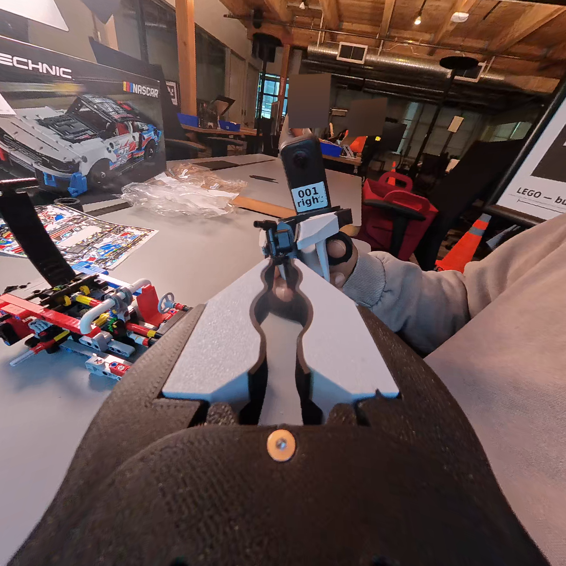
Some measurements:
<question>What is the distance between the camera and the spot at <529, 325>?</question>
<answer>186 millimeters from the camera.</answer>
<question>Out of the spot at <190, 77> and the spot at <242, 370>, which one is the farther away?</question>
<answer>I think the spot at <190, 77>.</answer>
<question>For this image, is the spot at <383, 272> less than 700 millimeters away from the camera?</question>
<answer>Yes.</answer>
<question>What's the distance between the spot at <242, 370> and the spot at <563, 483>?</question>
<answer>It's about 178 millimeters.</answer>
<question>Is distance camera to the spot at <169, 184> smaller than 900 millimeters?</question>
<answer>Yes.</answer>
